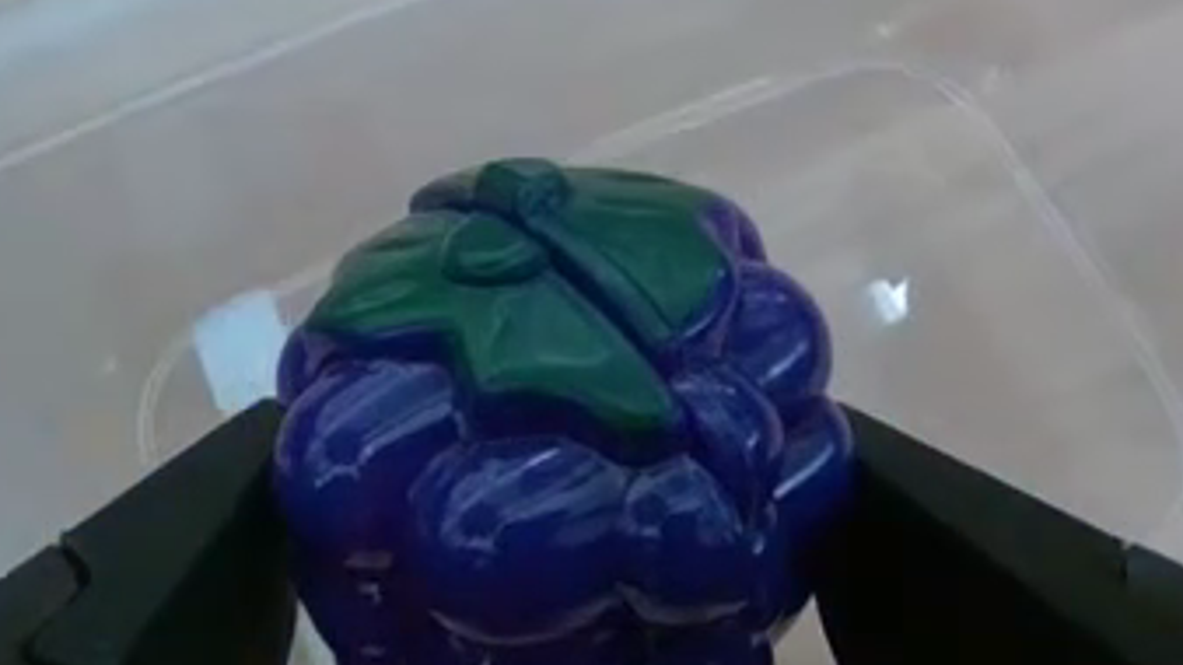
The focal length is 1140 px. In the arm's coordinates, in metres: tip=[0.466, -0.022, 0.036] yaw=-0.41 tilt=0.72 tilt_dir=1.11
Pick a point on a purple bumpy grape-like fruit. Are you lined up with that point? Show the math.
Purple bumpy grape-like fruit: pixel (561, 484)
Spot straight below the gripper: (568, 462)
Error right in the picture ≈ -0.005 m
Error up in the picture ≈ -0.008 m
Picture right, in the arm's axes = (cos(yaw), sin(yaw)) = (cos(-0.41), sin(-0.41)) = (0.917, -0.399)
Picture up, in the arm's axes = (-sin(yaw), cos(yaw)) = (0.399, 0.917)
Move = error right · picture right + error up · picture up = -0.005 · (0.917, -0.399) + (-0.008) · (0.399, 0.917) = (-0.008, -0.005) m
Goal = tip + move = (0.466, -0.022) + (-0.008, -0.005) = (0.458, -0.027) m
Length of the move = √((-0.008)² + (-0.005)²) = 0.009 m
Lined up (within 0.02 m)? 0.009 < 0.02, so yes
